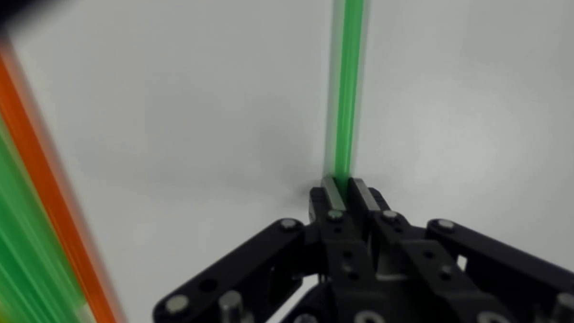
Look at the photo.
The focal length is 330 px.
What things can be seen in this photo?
Green straws, an orange straw, a black gripper
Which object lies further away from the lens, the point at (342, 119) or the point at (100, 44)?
The point at (342, 119)
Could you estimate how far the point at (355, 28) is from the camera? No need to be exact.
146 millimeters
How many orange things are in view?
There is one orange thing in view.
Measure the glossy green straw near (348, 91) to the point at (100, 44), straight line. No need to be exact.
108 millimeters
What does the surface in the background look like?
It is a plain, smooth, pale grey surface.
